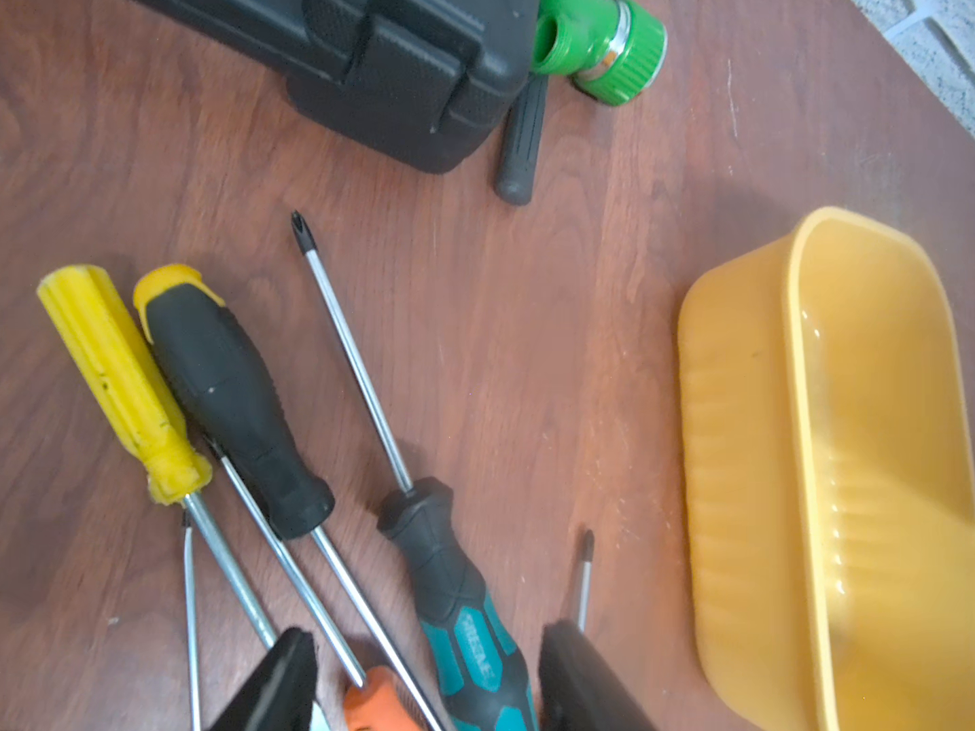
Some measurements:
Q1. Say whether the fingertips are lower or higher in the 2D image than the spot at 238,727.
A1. higher

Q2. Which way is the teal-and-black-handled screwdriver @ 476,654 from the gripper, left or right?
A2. right

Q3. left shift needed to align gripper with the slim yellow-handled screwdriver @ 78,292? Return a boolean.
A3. true

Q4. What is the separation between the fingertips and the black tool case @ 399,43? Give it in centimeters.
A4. 14.8 cm

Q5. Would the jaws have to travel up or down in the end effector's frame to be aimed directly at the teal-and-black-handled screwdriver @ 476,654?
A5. down

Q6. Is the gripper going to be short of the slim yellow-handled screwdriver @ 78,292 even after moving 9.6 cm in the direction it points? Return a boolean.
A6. false

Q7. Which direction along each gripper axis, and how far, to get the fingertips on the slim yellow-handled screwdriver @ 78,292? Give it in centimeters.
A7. left by 9.9 cm, up by 5.0 cm, forward by 6.1 cm

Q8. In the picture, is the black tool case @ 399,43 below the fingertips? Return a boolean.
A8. false

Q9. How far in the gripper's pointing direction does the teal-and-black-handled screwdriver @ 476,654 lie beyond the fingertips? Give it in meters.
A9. 0.037 m

